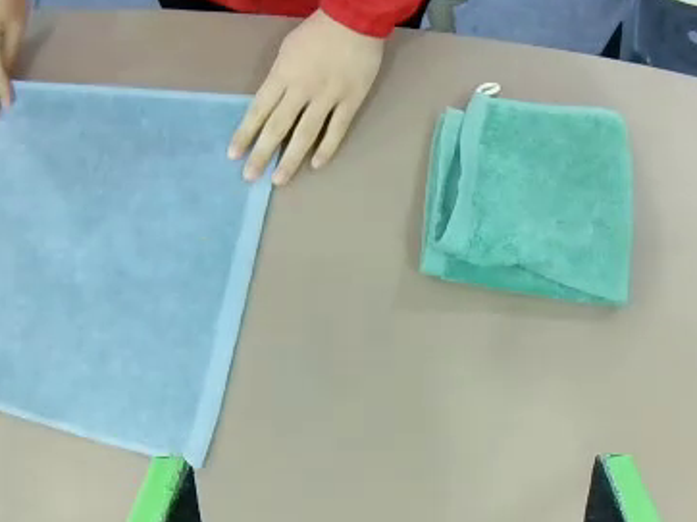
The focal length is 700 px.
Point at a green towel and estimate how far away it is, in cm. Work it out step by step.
Position in the image: (528, 201)
Opposite edges: (428, 186), (629, 209)
Apparent size = √((629 - 428)² + (209 - 186)²) = 202 px
True size ≈ 17.6 cm
Distance = focal length · true size / apparent size = 700 · 17.6 / 202 = 61.0 cm
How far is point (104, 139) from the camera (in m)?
0.64
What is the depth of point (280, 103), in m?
0.60
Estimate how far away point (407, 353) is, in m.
0.56
